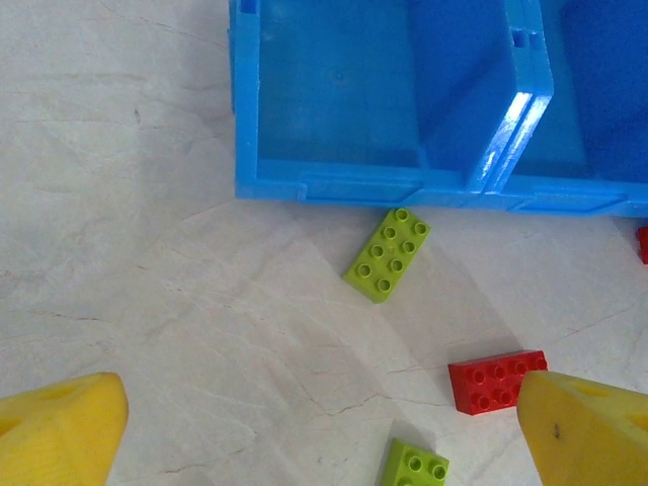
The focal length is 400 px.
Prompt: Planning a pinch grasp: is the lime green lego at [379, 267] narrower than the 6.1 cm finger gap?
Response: Yes

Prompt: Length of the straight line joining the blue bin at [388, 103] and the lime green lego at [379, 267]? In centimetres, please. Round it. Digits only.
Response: 14

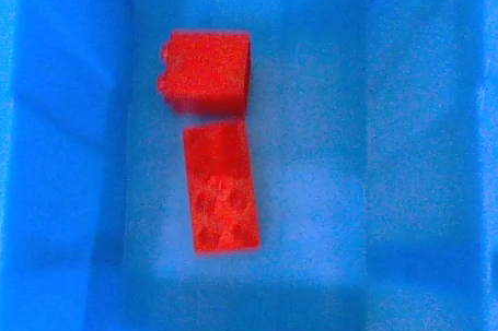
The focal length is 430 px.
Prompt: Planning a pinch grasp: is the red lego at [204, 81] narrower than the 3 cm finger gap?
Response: No

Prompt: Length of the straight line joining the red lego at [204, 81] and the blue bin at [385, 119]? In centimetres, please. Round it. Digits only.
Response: 8

